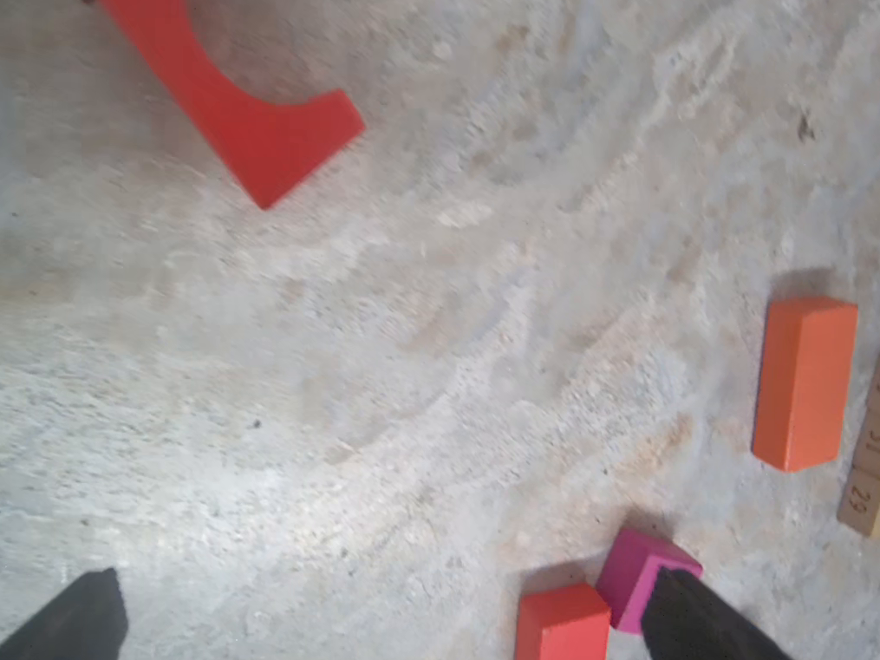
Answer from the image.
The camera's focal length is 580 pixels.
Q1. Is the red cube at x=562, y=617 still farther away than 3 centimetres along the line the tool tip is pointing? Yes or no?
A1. yes

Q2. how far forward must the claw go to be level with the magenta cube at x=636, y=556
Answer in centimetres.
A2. 8.2 centimetres from the fingertips.

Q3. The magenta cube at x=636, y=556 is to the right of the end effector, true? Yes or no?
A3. yes

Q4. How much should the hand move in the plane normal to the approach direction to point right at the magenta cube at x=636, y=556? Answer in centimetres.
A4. Move 9.4 centimetres to the right and 9.5 centimetres down.

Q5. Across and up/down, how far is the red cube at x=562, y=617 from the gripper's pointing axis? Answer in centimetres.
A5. In the gripper frame, pointing the fingers straight at the red cube at x=562, y=617 calls for a shift of 6.3 centimetres to the right and 10.4 centimetres down.

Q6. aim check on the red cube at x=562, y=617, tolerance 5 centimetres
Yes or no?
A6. no

